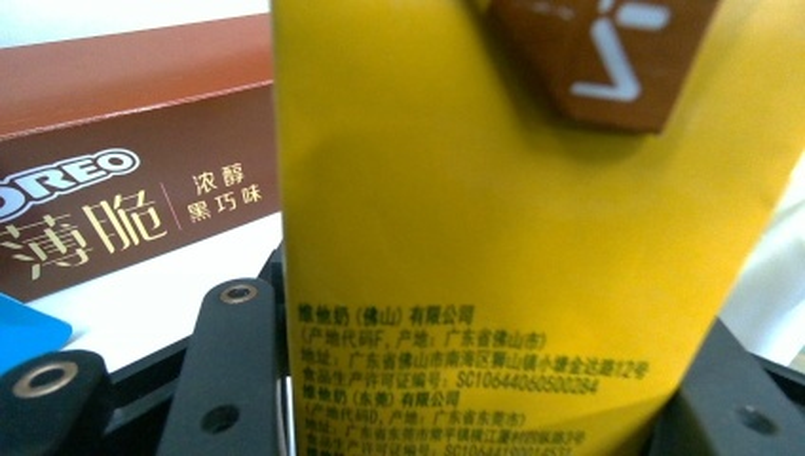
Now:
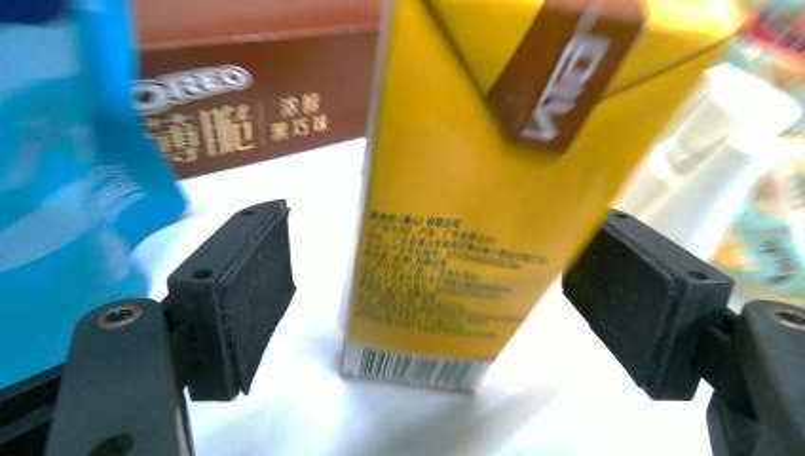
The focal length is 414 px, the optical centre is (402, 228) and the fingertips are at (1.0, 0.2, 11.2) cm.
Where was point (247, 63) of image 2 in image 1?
[133, 143]
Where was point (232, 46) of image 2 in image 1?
[104, 125]
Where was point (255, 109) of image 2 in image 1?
[158, 192]
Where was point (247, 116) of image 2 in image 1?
[147, 202]
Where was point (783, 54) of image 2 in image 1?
out of view
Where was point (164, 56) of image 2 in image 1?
[9, 150]
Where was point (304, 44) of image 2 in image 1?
[211, 108]
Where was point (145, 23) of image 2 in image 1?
out of view
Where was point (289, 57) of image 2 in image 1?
[192, 127]
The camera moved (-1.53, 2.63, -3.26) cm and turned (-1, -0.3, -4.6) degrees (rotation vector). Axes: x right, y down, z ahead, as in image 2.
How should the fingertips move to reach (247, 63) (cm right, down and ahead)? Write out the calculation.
Match in image 1: (133, 143)
Lens distortion: small
Without the rotation = (133, 143) rotated by (1, 0.3, 4.6) degrees = (143, 114)
Disparity in x = 143 - 247 = -104 px
Pixels from centre = 143 - 402 = -259 px
Depth = (focal length * move right - pixels from centre * move ahead) / disparity = (414 * (-1.53) - (-259) * (-3.26)) / (-104) = (-633.42 - 844.34) / (-104) = -1477.76 / (-104) = 14.2 cm
Right of the camera = (x - centre x) * depth / focal length = (247 - 402) * 14.2 / 414 = -5.3 cm
Down from the camera = (y - centre y) * depth / focal length = (63 - 228) * 14.2 / 414 = -5.7 cm
From the fingertips = (right, down, depth) - fingertips = (-5.3, -5.7, 14.2) - (1.0, 0.2, 11.2) = (-6.3, -5.9, 3.0) cm
If I closed now, would that point be between the fingertips? no
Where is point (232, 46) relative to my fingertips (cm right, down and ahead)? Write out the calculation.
Match in image 1: (104, 125)
Lens distortion: small
Without the rotation = (104, 125) rotated by (1, 0.3, 4.6) degrees = (115, 94)
Disparity in x = 115 - 232 = -117 px
Pixels from centre = 115 - 402 = -287 px
Depth = (focal length * move right - pixels from centre * move ahead) / disparity = (414 * (-1.53) - (-287) * (-3.26)) / (-117) = (-633.42 - 935.62) / (-117) = -1569.04 / (-117) = 13.4 cm
Right of the camera = (x - centre x) * depth / focal length = (232 - 402) * 13.4 / 414 = -5.5 cm
Down from the camera = (y - centre y) * depth / focal length = (46 - 228) * 13.4 / 414 = -5.9 cm
From the fingertips = (right, down, depth) - fingertips = (-5.5, -5.9, 13.4) - (1.0, 0.2, 11.2) = (-6.5, -6.1, 2.2) cm
If I closed now, would that point be between the fingertips? no
